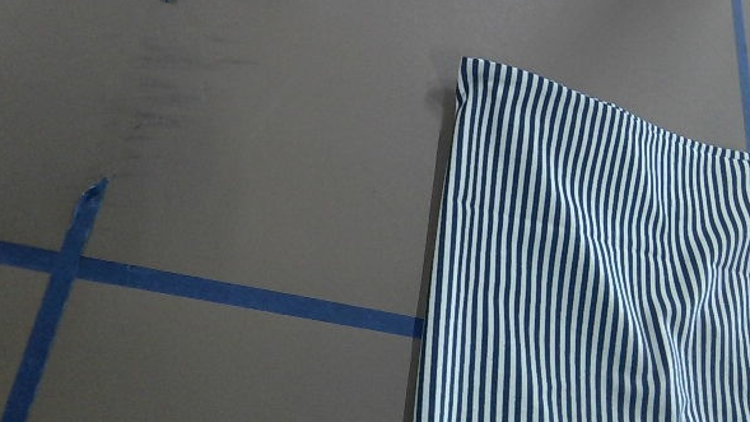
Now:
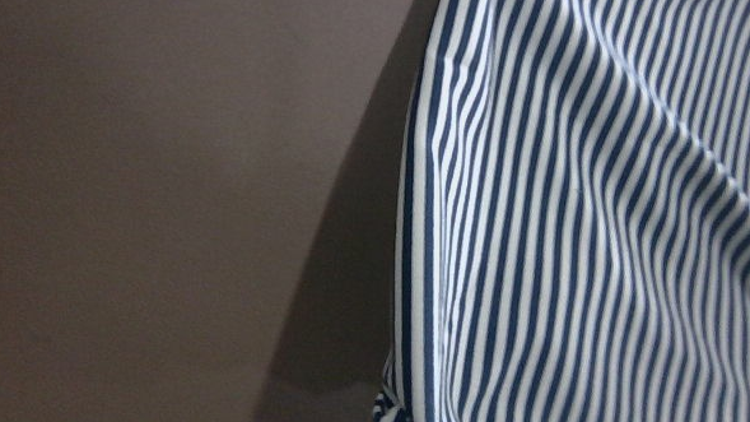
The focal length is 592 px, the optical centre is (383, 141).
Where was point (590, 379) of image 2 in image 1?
out of view
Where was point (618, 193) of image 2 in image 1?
out of view
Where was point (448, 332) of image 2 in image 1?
out of view
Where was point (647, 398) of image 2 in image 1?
out of view
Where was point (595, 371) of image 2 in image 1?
out of view
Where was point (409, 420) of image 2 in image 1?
out of view
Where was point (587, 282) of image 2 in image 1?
out of view
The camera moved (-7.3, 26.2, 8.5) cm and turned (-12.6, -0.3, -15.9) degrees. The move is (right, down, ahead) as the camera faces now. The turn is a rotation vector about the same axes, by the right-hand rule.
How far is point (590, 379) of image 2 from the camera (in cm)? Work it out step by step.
Same point in image 1: out of view, so can't triangulate
Depth by eye ~ 22.6 cm
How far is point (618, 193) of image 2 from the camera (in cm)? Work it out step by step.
Same point in image 1: out of view, so can't triangulate
Depth by eye ~ 23.9 cm
